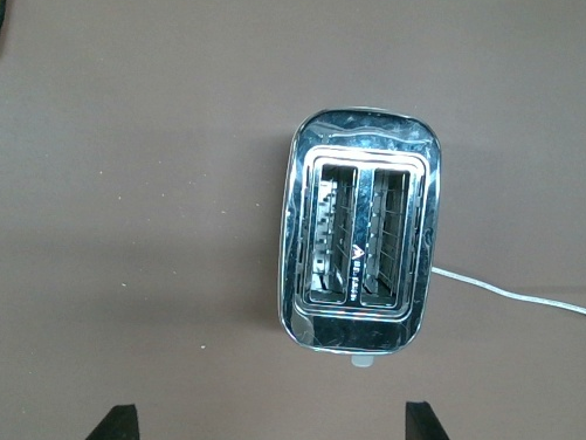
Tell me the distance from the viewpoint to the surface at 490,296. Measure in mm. Roughly 631 millimeters from the viewpoint.
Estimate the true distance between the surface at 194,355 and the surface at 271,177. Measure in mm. Roughly 276 millimeters.
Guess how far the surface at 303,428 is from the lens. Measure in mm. Maybe 647 millimeters.
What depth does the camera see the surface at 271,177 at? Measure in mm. Close to 626 millimeters.
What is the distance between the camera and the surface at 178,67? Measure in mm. Estimated at 618 millimeters.
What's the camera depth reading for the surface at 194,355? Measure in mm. That's 642 millimeters.
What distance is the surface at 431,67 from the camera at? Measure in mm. 613 millimeters.
